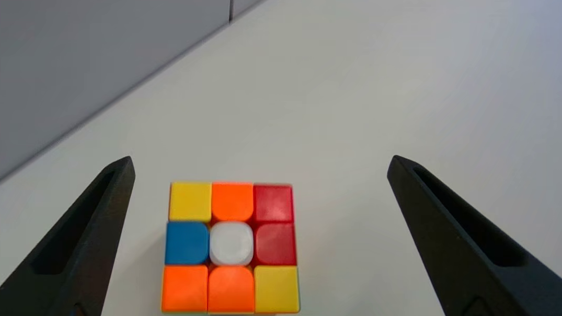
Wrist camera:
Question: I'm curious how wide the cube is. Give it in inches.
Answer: 2.2 inches.

